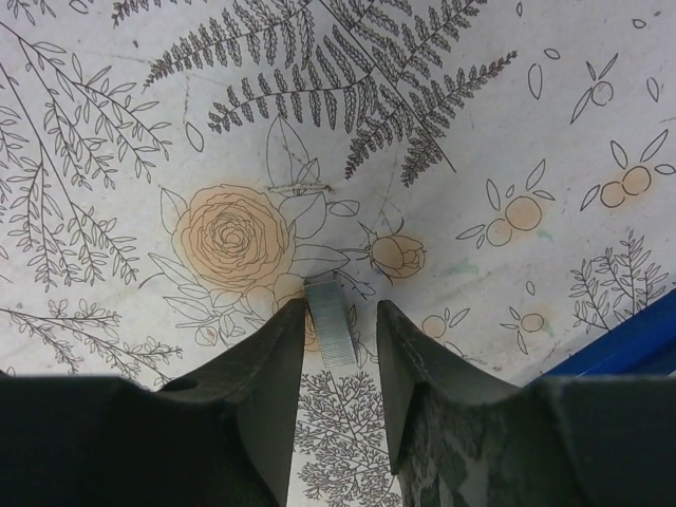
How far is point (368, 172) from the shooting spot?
13.3 cm

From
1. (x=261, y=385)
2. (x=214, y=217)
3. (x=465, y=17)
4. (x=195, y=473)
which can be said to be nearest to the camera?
(x=195, y=473)

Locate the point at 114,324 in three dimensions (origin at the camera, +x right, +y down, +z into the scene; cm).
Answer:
(-8.7, 2.5, 15.7)

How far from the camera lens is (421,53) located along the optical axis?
120mm

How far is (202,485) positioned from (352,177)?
0.335 ft

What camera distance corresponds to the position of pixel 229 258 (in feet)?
0.477

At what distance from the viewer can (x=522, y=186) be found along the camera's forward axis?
0.134 m

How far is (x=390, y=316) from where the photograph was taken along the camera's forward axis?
12.1 cm

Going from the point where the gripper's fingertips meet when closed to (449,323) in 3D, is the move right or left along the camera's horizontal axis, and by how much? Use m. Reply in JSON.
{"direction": "right", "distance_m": 0.041}

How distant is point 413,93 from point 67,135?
110mm

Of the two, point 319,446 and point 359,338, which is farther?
point 319,446

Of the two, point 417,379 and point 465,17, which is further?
point 465,17

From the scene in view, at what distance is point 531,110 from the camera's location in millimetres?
126

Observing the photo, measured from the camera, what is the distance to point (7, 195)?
0.138 metres

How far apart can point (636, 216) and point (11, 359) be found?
0.239 meters

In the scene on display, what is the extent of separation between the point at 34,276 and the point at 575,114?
192 millimetres

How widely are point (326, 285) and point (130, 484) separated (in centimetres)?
11.4

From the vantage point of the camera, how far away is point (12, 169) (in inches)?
5.32

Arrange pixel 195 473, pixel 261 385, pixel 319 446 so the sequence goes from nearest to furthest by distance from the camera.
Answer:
pixel 195 473, pixel 261 385, pixel 319 446

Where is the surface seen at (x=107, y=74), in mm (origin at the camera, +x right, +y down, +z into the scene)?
(-71, -56, 124)

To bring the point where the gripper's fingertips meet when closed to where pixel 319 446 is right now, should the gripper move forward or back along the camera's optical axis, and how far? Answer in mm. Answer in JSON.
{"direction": "forward", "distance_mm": 29}

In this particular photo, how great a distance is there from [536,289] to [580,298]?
0.017 m

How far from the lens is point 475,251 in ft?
0.469

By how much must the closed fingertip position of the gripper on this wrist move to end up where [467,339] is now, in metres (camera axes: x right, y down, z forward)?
(0.048, 0.012, 0.007)

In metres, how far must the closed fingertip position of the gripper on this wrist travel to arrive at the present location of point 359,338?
0.016

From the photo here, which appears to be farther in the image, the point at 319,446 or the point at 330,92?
the point at 319,446

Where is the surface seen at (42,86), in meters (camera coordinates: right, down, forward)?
(-0.092, -0.053, 0.125)
